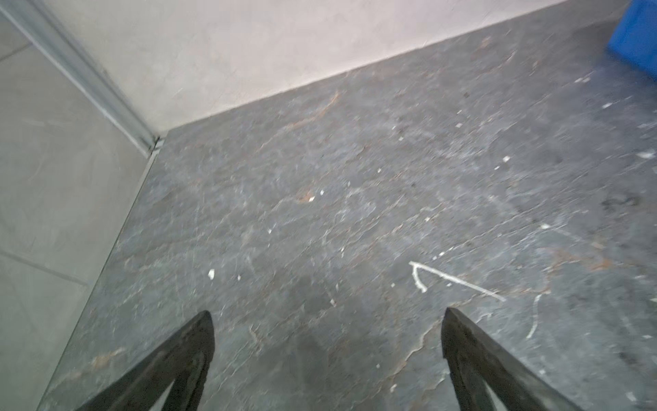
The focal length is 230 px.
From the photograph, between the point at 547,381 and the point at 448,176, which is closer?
the point at 547,381

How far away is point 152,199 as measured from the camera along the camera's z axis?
0.355 metres

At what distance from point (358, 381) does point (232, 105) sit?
0.494 meters

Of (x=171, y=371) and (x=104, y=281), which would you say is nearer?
(x=171, y=371)

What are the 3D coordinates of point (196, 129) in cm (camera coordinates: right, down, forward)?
(-26.3, -13.0, 46.1)

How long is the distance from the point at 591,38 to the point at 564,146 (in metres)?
0.255

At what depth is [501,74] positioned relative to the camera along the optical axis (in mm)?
346

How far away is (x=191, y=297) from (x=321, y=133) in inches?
10.30

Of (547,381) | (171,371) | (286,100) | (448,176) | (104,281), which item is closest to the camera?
(171,371)

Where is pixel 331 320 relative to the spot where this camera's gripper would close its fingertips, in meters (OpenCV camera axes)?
(0.004, 0.046, 0.100)

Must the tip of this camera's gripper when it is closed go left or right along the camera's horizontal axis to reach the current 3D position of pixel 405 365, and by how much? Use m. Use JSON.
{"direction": "right", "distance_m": 0.057}

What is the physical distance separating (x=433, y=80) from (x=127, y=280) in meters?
0.505

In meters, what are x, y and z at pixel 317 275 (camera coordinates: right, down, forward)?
(-0.010, 0.069, 0.221)

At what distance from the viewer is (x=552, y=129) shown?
26.3cm

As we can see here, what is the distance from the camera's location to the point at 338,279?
21.4 centimetres

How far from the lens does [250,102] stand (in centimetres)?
48.2

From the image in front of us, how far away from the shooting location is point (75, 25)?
36.7 cm

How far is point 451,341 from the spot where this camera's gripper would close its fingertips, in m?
0.049

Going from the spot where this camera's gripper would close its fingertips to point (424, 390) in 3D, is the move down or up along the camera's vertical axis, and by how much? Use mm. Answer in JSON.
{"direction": "down", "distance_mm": 71}

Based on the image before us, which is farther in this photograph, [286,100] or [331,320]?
[286,100]

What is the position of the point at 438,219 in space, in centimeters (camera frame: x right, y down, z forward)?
(11.0, 1.9, 22.8)

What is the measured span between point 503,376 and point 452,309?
2.8cm

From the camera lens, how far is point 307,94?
447 millimetres

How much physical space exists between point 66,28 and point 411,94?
0.566 metres

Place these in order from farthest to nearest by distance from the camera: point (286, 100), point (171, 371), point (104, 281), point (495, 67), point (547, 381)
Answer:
point (286, 100) → point (495, 67) → point (104, 281) → point (547, 381) → point (171, 371)

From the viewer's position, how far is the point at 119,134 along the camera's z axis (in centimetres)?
42.9

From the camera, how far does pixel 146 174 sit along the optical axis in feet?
1.375
